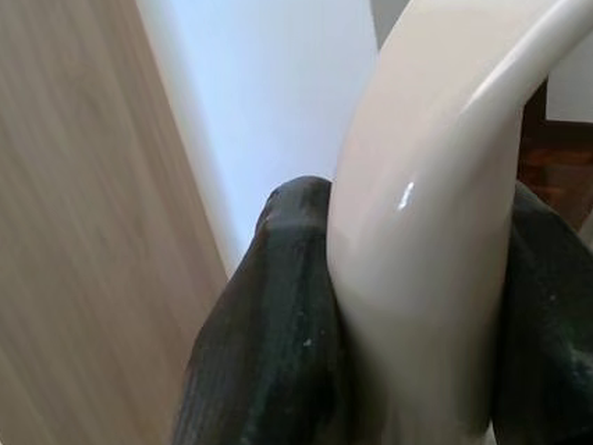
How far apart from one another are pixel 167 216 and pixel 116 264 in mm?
119

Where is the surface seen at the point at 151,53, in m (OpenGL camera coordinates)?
(-0.232, 0.272, -0.916)

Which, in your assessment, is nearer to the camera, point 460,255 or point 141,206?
point 460,255

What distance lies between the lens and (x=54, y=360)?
2.923 ft

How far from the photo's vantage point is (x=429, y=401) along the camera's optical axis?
6.6 cm

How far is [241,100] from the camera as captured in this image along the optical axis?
0.828m

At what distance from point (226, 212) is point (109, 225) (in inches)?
7.64

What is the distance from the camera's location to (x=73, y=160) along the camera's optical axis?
0.862m

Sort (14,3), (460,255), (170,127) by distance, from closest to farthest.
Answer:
1. (460,255)
2. (14,3)
3. (170,127)

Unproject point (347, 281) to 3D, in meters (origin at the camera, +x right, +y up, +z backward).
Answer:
(0.006, -0.006, -0.063)

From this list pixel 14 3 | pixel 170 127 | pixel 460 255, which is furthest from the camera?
pixel 170 127

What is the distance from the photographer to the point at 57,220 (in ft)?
2.826

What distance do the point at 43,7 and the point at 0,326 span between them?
1.484 ft

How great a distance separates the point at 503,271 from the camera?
0.062m

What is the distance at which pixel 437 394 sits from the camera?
65 mm

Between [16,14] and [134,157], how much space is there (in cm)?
25.7

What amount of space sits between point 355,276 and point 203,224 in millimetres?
1002

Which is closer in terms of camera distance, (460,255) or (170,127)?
(460,255)

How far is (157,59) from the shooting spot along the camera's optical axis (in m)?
0.920

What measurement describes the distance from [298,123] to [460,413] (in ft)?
2.367

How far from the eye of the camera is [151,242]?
38.36 inches

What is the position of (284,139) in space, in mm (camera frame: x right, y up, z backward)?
(-16, 119, -805)

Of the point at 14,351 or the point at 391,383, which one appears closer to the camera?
the point at 391,383
